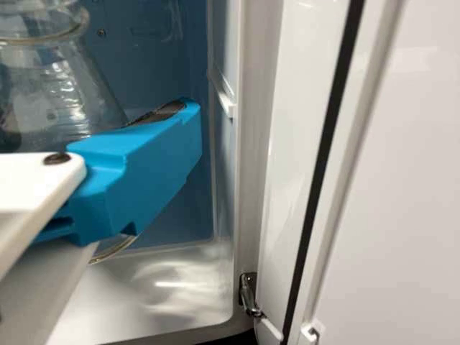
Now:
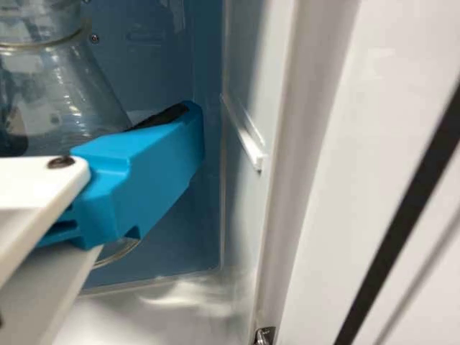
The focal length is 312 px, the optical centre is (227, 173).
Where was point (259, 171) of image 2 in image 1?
[231, 119]
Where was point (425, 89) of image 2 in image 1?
[331, 25]
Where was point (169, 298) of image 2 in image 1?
[167, 263]
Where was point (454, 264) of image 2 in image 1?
[368, 165]
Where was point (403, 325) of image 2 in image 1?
[342, 232]
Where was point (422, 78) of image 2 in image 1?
[329, 17]
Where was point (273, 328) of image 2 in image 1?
[254, 275]
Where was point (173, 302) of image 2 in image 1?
[171, 266]
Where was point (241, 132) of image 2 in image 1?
[220, 94]
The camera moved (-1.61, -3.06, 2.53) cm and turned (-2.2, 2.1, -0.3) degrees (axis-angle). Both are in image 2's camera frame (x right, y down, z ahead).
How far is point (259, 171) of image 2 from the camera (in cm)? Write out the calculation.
Same point in image 1: (231, 119)
Lens distortion: small
With the camera's turn undone = (231, 119) rotated by (2.2, -2.1, 0.3) degrees = (220, 107)
Disparity in y = 107 - 171 = -64 px
Pixels from centre = 107 - 173 = -66 px
Depth = (focal length * move down - pixels from centre * move ahead) / disparity = (312 * (-3.06) - (-66) * 2.53) / (-64) = (-954.72 - (-166.98)) / (-64) = -787.74 / (-64) = 12.3 cm
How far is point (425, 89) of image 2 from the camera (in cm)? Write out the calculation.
Same point in image 1: (331, 25)
Lens distortion: small
With the camera's turn undone = (331, 25) rotated by (2.2, -2.1, 0.3) degrees = (321, 12)
Disparity in x = 321 - 425 = -104 px
Pixels from centre = 321 - 227 = 94 px
Depth = (focal length * move right - pixels from centre * move ahead) / disparity = (312 * (-1.61) - 94 * 2.53) / (-104) = (-502.32 - 237.82) / (-104) = -740.14 / (-104) = 7.1 cm
